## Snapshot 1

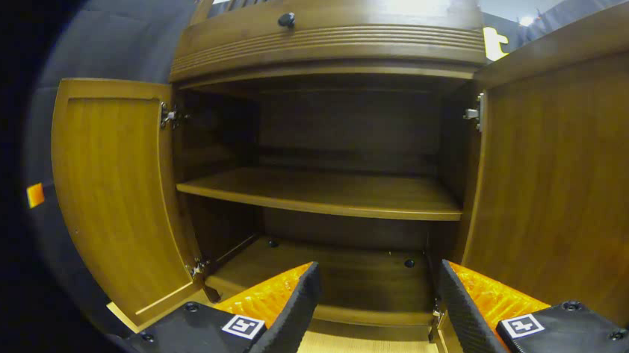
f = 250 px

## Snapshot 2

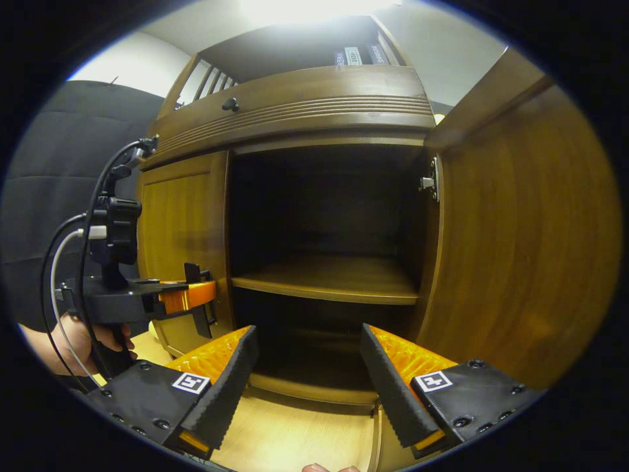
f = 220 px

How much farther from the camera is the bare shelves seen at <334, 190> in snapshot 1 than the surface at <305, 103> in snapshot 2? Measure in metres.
0.206
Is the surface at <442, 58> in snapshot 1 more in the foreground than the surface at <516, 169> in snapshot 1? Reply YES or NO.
NO
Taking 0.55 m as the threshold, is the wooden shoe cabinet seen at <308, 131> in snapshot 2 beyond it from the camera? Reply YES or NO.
NO
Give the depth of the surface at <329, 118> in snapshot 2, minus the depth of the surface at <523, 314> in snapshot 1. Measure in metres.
0.168
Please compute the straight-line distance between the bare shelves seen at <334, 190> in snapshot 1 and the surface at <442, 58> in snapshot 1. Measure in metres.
0.306
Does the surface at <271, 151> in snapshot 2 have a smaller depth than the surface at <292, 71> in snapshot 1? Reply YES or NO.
YES
